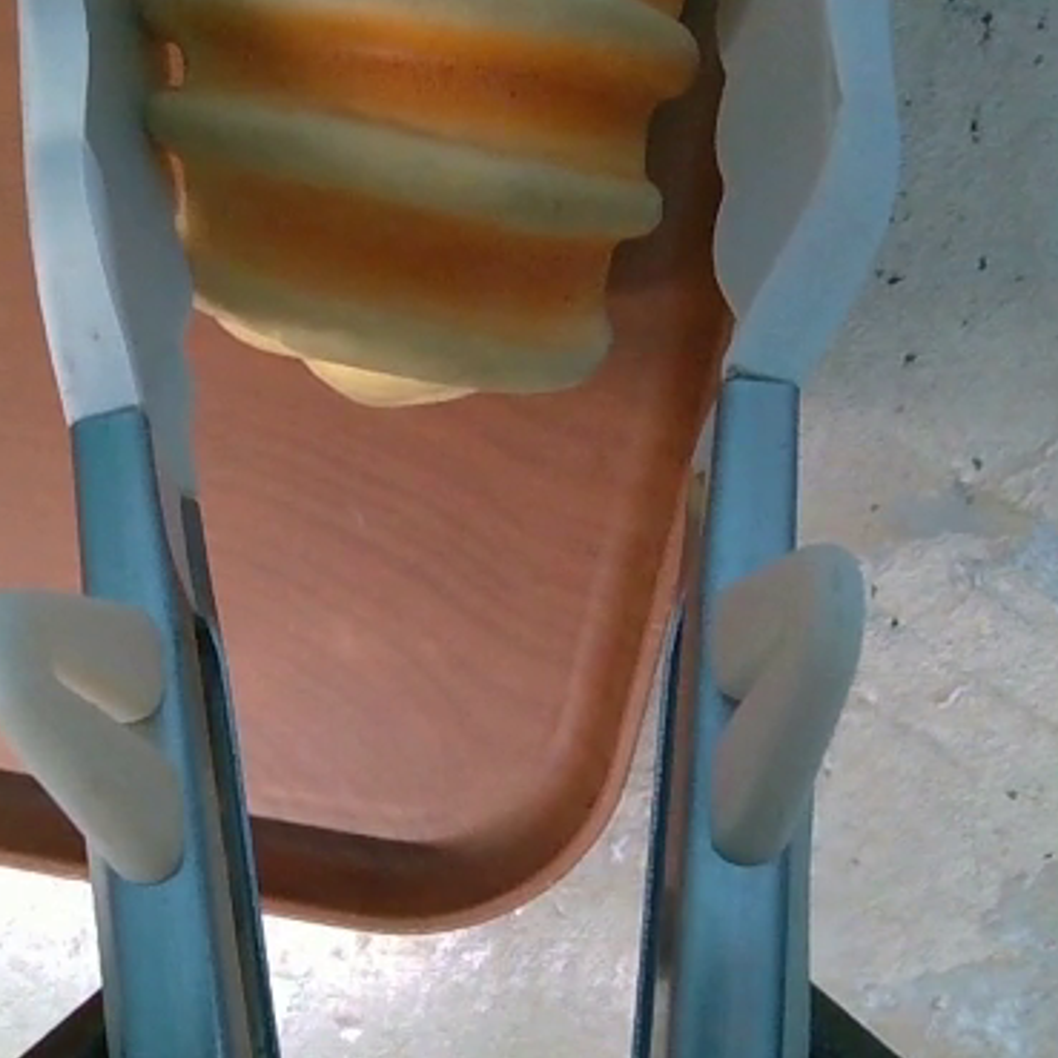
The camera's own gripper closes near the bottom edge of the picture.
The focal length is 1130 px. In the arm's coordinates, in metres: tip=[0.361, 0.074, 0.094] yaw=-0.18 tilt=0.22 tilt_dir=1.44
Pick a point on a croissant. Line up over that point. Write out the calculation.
Croissant: at (408, 141)
Where the gripper would land: (461, 716)
Offset right in the image ≈ -0.005 m
Offset up in the image ≈ 0.075 m
Image right, in the arm's axes = (cos(yaw), sin(yaw)) = (cos(-0.18), sin(-0.18)) = (0.984, -0.179)
Image up, in the arm's axes = (-sin(yaw), cos(yaw)) = (0.179, 0.984)
Move = offset right × image right + offset up × image up = -0.005 × (0.984, -0.179) + 0.075 × (0.179, 0.984) = (0.009, 0.075) m
Target = tip + move = (0.361, 0.074) + (0.009, 0.075) = (0.370, 0.149) m
Length of the move = √(0.009² + 0.075²) = 0.076 m
Lined up already (within 0.02 m)? 0.076 ≥ 0.02, so no
